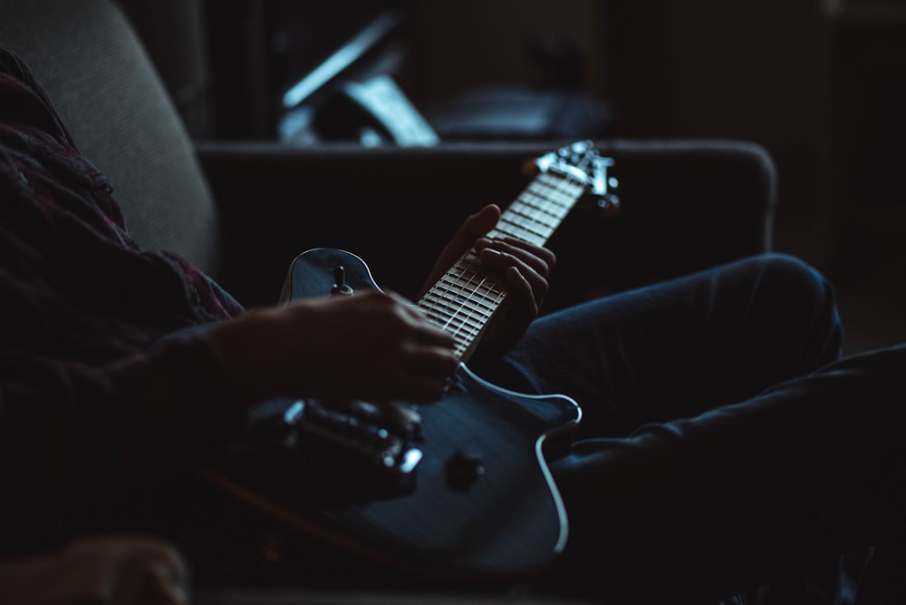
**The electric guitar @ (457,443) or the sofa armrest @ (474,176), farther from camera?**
sofa armrest

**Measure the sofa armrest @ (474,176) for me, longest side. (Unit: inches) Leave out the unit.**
40.0

